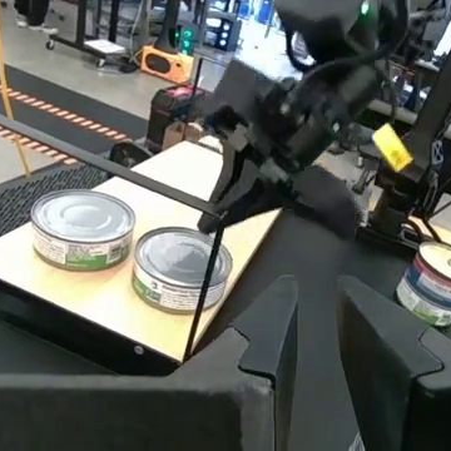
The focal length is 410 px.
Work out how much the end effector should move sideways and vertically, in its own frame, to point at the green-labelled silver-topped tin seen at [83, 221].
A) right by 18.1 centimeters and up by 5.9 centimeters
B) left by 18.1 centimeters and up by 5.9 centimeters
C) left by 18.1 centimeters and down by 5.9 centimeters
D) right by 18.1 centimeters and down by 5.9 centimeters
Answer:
C)
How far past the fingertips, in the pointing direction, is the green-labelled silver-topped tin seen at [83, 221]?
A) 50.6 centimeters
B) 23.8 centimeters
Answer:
B)
